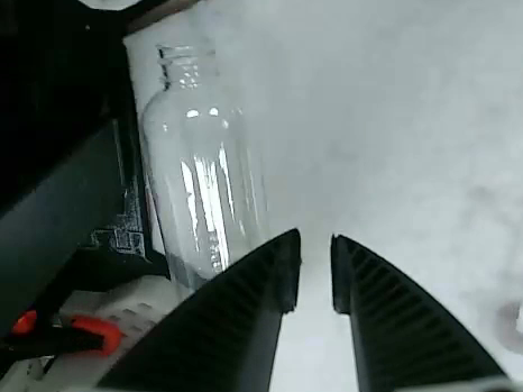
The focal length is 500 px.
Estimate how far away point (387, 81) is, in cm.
19.7
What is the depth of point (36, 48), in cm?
20.0
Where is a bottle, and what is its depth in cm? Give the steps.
Position in the image: (204, 178)
Edge pixels: (148, 177), (250, 153)
Apparent span = sqrt((250 - 148)^2 + (177 - 153)^2) = 105 px
Physical span ≈ 4.9 cm
Depth = focal length * physical span / apparent span = 500 * 4.9 / 105 = 23.3 cm
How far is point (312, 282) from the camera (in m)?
0.247
